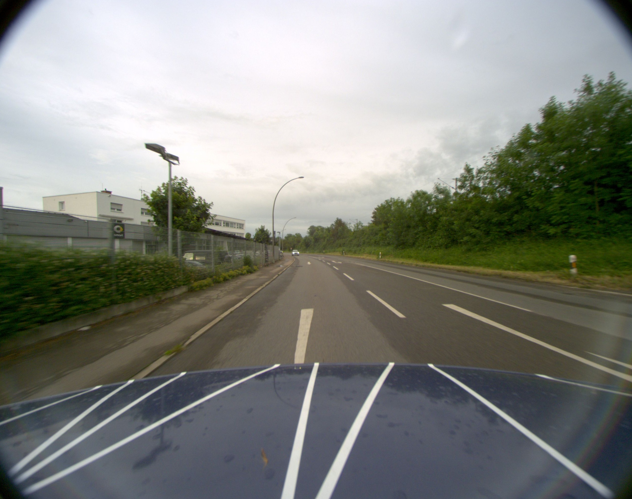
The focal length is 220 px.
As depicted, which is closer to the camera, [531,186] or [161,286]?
[161,286]

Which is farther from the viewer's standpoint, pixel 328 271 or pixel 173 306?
pixel 328 271

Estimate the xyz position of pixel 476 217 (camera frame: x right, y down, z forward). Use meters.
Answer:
(11.09, -2.39, 15.51)

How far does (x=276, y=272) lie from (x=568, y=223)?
1811 centimetres

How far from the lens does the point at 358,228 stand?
175ft

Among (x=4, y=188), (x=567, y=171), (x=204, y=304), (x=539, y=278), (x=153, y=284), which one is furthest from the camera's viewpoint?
(x=4, y=188)

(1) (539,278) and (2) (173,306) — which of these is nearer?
(2) (173,306)

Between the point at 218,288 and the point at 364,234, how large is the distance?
130ft

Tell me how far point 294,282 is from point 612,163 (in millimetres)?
14718

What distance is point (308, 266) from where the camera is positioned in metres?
21.9

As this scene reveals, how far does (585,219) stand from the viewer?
10205mm

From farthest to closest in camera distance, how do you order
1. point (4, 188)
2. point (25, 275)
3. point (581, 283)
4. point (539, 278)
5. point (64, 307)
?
point (4, 188)
point (539, 278)
point (581, 283)
point (64, 307)
point (25, 275)

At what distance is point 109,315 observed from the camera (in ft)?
15.6

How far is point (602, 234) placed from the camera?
10379 millimetres

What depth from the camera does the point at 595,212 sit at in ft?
33.8

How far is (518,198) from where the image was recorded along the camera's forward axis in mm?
13357

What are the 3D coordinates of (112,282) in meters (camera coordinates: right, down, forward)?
(-4.56, 0.68, 4.94)

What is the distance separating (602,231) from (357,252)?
113ft

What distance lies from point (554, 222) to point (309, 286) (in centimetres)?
1233

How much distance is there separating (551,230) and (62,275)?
18112 mm

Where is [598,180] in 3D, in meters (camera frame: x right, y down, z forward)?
(13.84, -3.49, 10.92)

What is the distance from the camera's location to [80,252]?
15.1 ft

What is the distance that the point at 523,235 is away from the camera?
14.0 metres
